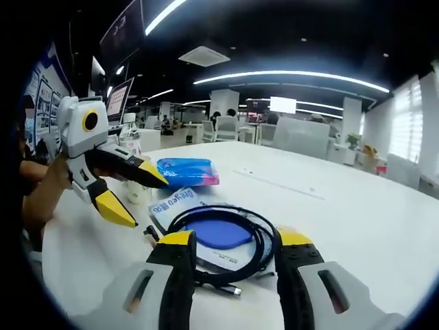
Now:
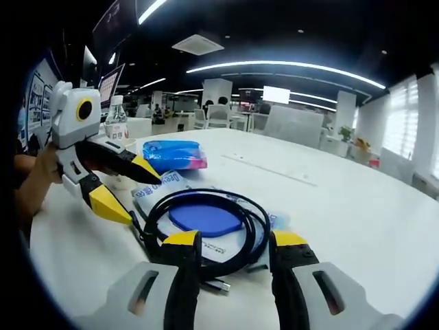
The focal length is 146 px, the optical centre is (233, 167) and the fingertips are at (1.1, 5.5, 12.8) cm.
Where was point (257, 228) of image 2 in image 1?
[266, 241]
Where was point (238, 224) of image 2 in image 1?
[248, 237]
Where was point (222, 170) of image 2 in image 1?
[233, 186]
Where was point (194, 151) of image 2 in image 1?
[206, 168]
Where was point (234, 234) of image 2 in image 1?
[245, 246]
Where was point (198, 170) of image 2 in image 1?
[211, 187]
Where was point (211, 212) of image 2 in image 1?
[224, 227]
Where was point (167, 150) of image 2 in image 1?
[180, 167]
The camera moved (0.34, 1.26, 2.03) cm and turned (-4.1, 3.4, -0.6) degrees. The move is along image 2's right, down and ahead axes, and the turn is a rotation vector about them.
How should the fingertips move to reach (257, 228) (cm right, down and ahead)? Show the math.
In image 1: (266, 241)
Lens distortion: too large to triangulate
Depth ≈ 16.3 cm
Right of the camera ≈ 2.9 cm
Down from the camera ≈ 7.4 cm
From the fingertips = (right, down, depth) - fingertips = (2.9, 7.4, 16.3) - (1.1, 5.5, 12.8) = (1.8, 1.9, 3.5) cm
Would the fingertips close on that exact spot? no
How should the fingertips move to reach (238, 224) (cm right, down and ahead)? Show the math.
In image 1: (248, 237)
Lens distortion: small
With the camera's turn undone = (248, 237) rotated by (4.1, -3.4, 0.6) degrees = (238, 224)
Disparity in x = 238 - 238 = 0 px, too small to triangulate
Depth ≈ 17.1 cm
Right of the camera ≈ 0.6 cm
Down from the camera ≈ 7.1 cm
From the fingertips = (right, down, depth) - fingertips = (0.6, 7.1, 17.1) - (1.1, 5.5, 12.8) = (-0.5, 1.6, 4.3) cm
Would the fingertips close on that exact spot? no
